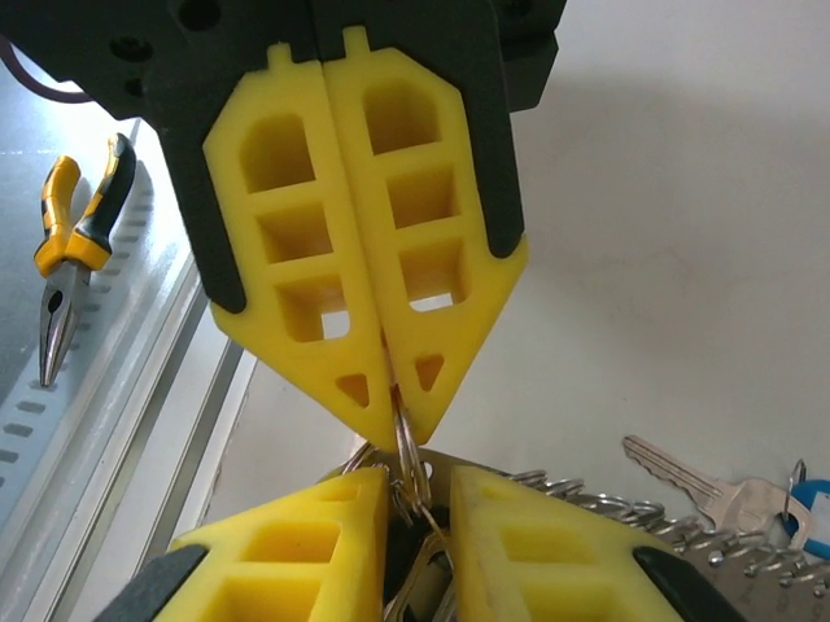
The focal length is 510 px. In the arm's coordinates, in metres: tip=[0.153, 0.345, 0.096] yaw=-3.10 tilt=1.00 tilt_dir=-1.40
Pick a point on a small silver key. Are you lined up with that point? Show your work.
Small silver key: at (747, 506)
Spot straight below the gripper: (419, 493)
Offset right in the image ~ 0.084 m
Offset up in the image ~ 0.007 m (measured in the arm's xy plane; from this camera angle, the point appears below the landing spot)
Image right, in the arm's axes = (cos(yaw), sin(yaw)) = (cos(-3.10), sin(-3.10)) = (-0.999, -0.042)
Image up, in the arm's axes = (-sin(yaw), cos(yaw)) = (0.042, -0.999)
Move = offset right * image right + offset up * image up = 0.084 * (-0.999, -0.042) + 0.007 * (0.042, -0.999) = (-0.084, -0.011) m
New position = tip + move = (0.153, 0.345) + (-0.084, -0.011) = (0.069, 0.334) m
Length of the move = sqrt((-0.084)**2 + (-0.011)**2) = 0.085 m
Lined up (within 0.02 m)? 0.085 >= 0.02, so no
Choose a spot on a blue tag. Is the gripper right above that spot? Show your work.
Blue tag: at (813, 491)
Spot straight below the gripper: (419, 493)
Offset right in the image ~ 0.103 m
Offset up in the image ~ 0.011 m
Image right, in the arm's axes = (cos(yaw), sin(yaw)) = (cos(-3.10), sin(-3.10)) = (-0.999, -0.042)
Image up, in the arm's axes = (-sin(yaw), cos(yaw)) = (0.042, -0.999)
Move = offset right * image right + offset up * image up = 0.103 * (-0.999, -0.042) + 0.011 * (0.042, -0.999) = (-0.102, -0.015) m
New position = tip + move = (0.153, 0.345) + (-0.102, -0.015) = (0.051, 0.330) m
Length of the move = sqrt((-0.102)**2 + (-0.015)**2) = 0.103 m
Lined up (within 0.02 m)? 0.103 >= 0.02, so no
